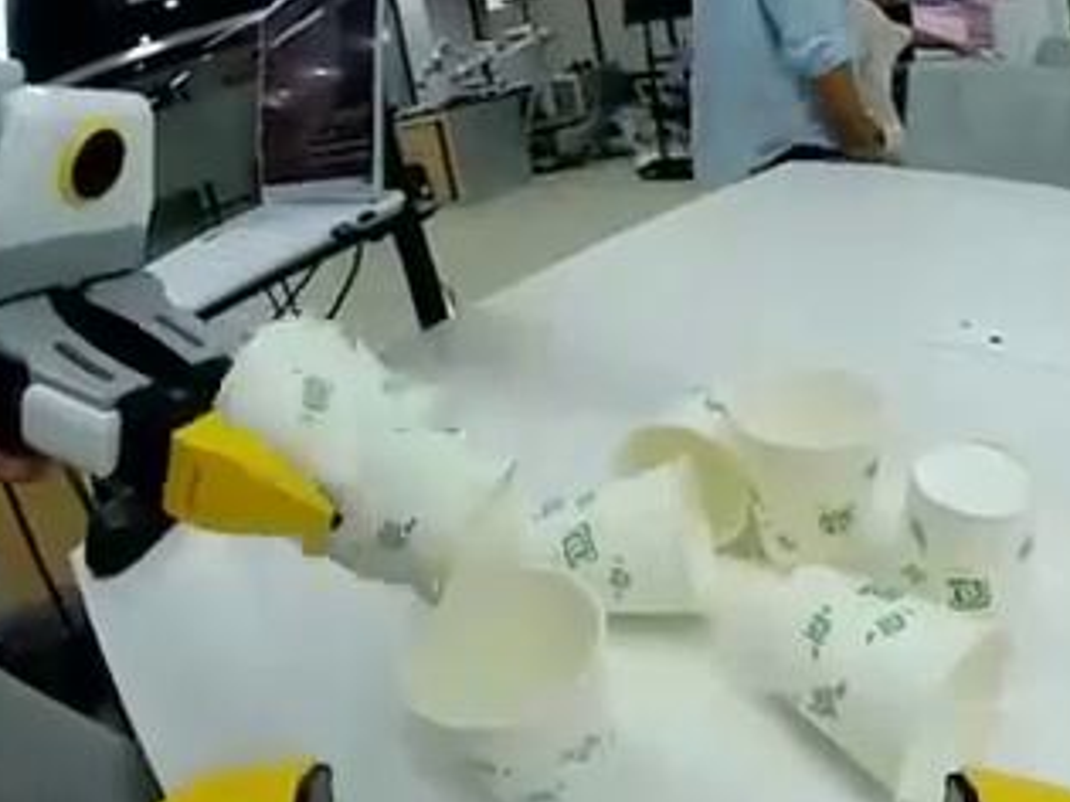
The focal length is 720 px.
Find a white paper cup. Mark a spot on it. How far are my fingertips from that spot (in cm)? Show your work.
Where the fingertips would meet: at (690, 721), depth ≈ 12.8 cm
White paper cup: at (691, 433), depth ≈ 35.0 cm
Forward = object depth - fingertip depth = 35.0 - 12.8 = 22.2 cm
Right of the fingertips ≈ 1.8 cm
Down from the fingertips ≈ -5.4 cm
Total distance = √(forward² + right² + down²) = √(22.2² + 1.8² + (-5.4)²) = 22.9 cm
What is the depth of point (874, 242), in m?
0.761
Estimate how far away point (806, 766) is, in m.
0.255
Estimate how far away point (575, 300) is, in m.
0.731
